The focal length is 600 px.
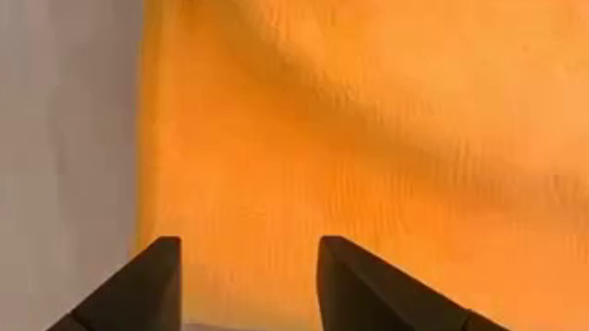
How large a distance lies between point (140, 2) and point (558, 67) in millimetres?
133

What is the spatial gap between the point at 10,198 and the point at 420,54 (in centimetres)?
13.5

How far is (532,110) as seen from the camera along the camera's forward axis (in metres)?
0.181

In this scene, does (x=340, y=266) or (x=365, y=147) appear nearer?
(x=340, y=266)

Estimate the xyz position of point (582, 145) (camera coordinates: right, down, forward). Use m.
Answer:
(0.078, -0.006, 0.179)

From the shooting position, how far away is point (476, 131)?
0.175 m

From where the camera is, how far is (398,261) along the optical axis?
172 millimetres

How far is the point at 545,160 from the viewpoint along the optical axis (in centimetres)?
17.6

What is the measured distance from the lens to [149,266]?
8.6 centimetres

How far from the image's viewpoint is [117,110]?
19.1 centimetres

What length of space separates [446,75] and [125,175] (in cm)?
10.2

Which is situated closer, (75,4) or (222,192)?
(222,192)

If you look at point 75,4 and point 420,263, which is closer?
point 420,263

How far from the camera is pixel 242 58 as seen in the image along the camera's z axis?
171mm

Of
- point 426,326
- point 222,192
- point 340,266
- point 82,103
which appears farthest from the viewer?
point 82,103

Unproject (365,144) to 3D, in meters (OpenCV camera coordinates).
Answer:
(0.019, -0.006, 0.175)

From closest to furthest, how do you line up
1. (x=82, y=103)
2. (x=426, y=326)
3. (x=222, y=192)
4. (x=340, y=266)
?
(x=426, y=326) < (x=340, y=266) < (x=222, y=192) < (x=82, y=103)

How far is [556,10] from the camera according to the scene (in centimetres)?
19.4

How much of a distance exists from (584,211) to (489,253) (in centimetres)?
2.8

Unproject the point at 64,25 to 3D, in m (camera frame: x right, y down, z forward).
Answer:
(-0.080, -0.049, 0.197)

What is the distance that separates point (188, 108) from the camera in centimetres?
17.1

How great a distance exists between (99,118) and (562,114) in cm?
13.9
